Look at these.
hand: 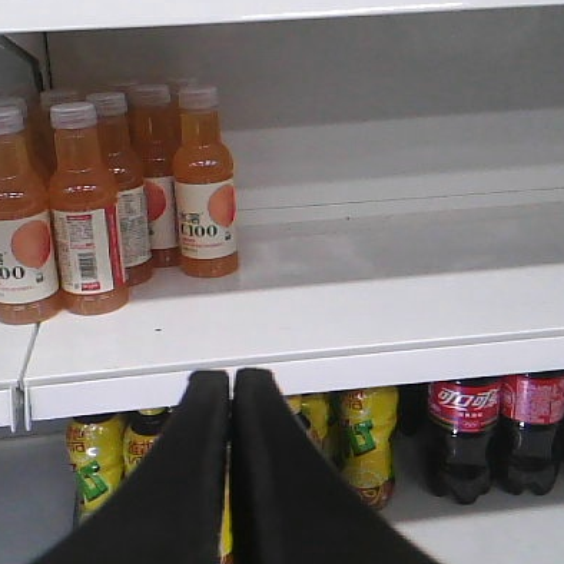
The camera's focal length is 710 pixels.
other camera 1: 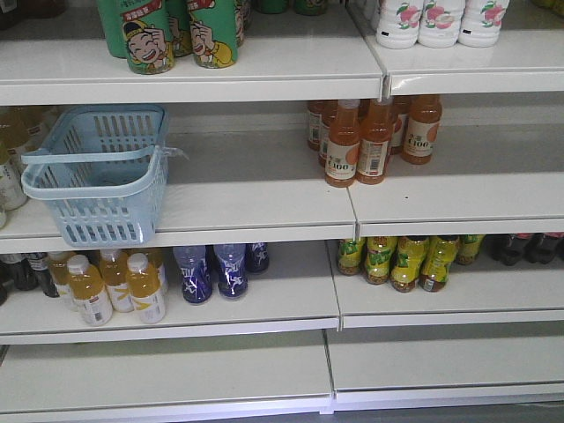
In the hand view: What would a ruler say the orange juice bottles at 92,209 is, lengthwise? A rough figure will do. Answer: about 20 cm
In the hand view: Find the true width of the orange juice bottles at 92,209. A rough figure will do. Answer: about 6 cm
